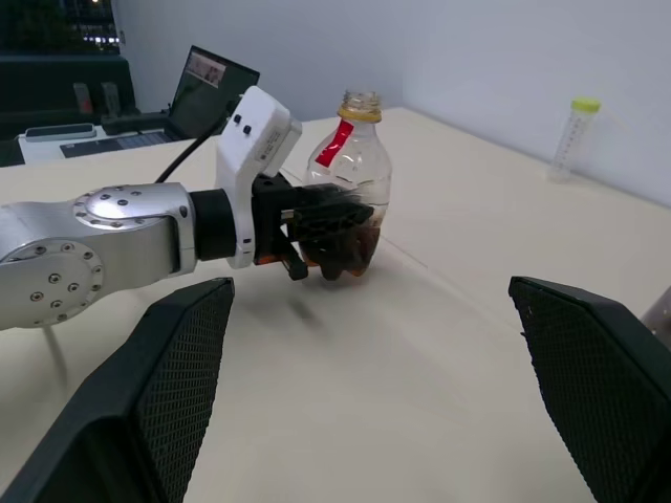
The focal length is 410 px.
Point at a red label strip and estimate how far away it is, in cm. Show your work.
Location: (346, 128)
Endpoints: (321, 164), (348, 123)
Apparent size = sqrt((348 - 321)**2 + (164 - 123)**2) = 49 px
Physical size ~ 3.8 cm
Depth = focal length * physical size / apparent size = 410 * 3.8 / 49 = 31.8 cm
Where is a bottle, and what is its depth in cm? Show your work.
Location: (350, 159)
Endpoints: (304, 183), (390, 187)
Apparent size = sqrt((390 - 304)**2 + (187 - 183)**2) = 86 px
Physical size ~ 7.1 cm
Depth = focal length * physical size / apparent size = 410 * 7.1 / 86 = 33.8 cm
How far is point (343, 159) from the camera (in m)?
0.314
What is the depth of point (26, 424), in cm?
23.5
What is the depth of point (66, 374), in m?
0.263
